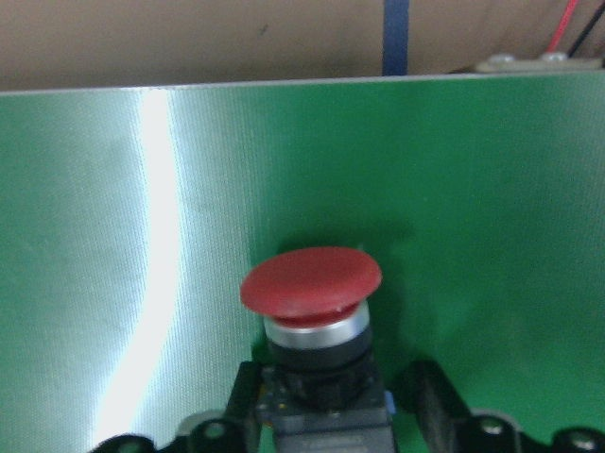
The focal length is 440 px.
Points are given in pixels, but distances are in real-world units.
How far is point (172,372) away from point (427,260)? Tell me briefly. -> ~0.094m
Tell me whether point (26,375) is closer to the camera than point (427,260). -> No
I'd like the distance from the camera to point (509,413). Tell me briefly. -> 0.146m from the camera.
distance from camera to point (116,193)? Tell me briefly. -> 0.138m from the camera.
